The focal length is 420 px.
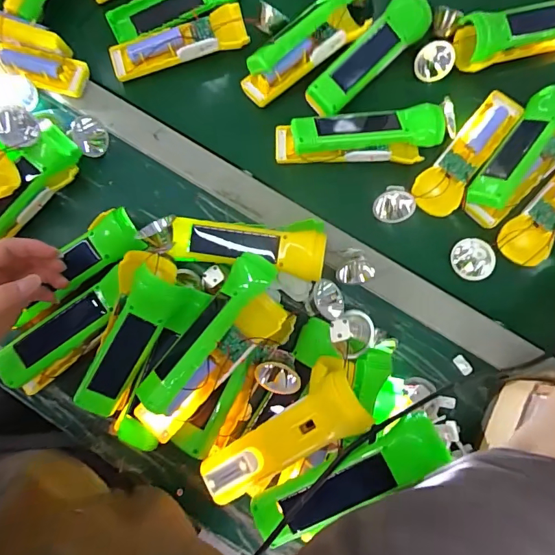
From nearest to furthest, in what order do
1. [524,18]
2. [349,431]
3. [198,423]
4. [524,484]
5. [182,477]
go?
[524,484] → [349,431] → [198,423] → [182,477] → [524,18]

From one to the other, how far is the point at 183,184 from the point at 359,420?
31.6cm

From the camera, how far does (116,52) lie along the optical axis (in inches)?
19.34

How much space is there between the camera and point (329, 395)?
346 mm

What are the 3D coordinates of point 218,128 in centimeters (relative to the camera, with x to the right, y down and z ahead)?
(-7.7, -19.4, 54.3)

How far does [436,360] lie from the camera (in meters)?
0.445

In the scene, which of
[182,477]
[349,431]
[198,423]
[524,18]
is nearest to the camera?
[349,431]

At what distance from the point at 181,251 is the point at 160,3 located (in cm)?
32.1

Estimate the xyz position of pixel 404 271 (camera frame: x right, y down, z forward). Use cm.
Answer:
(13.9, -0.6, 45.9)

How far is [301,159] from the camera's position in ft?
1.548

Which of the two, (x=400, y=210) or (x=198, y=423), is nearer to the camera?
(x=198, y=423)

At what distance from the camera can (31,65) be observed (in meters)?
0.473

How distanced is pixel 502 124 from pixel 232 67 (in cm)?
32.4

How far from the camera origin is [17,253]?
36.5cm

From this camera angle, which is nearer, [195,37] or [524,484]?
[524,484]

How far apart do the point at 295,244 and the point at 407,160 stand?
16.2 cm

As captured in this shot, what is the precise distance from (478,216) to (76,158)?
0.444 m

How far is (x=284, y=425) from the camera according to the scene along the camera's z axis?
13.91 inches

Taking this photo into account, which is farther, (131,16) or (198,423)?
(131,16)

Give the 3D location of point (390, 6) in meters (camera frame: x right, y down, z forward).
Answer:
(0.128, -0.308, 0.475)

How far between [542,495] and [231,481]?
24.1cm

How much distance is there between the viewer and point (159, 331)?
38.9cm

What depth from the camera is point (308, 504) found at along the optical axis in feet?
1.078
